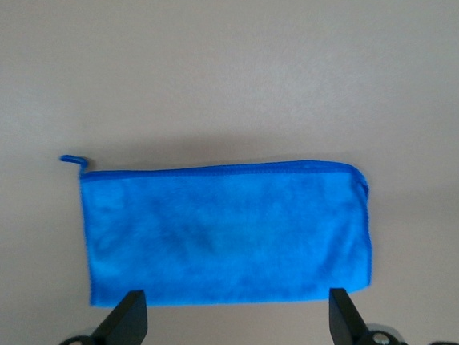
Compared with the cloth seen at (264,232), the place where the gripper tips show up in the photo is lower.
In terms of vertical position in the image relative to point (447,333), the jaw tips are further up.
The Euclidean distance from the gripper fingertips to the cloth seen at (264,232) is 5.9 inches.
